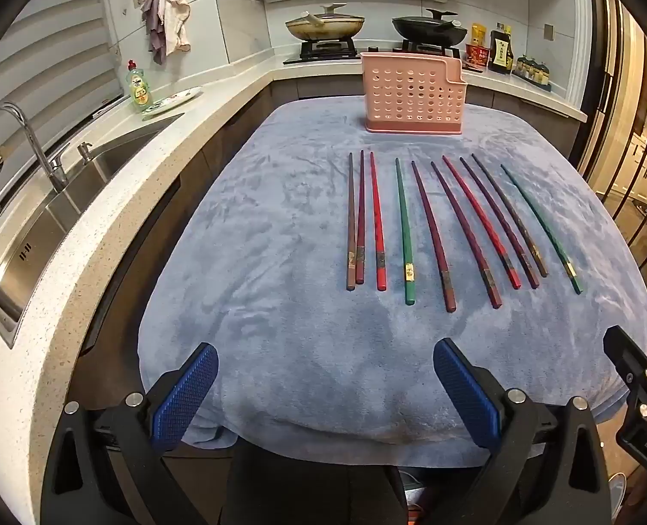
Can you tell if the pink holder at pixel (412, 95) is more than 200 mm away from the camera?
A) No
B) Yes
B
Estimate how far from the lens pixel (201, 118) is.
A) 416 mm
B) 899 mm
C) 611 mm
A
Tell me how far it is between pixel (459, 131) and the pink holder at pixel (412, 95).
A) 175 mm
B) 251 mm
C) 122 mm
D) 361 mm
C
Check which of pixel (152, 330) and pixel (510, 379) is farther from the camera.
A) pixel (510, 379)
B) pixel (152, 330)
B
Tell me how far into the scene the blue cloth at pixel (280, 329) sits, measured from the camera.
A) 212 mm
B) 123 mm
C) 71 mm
A
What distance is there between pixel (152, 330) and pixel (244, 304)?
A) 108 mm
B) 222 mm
A
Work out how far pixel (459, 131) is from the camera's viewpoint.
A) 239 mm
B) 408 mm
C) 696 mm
B
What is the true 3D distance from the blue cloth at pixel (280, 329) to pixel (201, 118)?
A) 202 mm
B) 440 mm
B
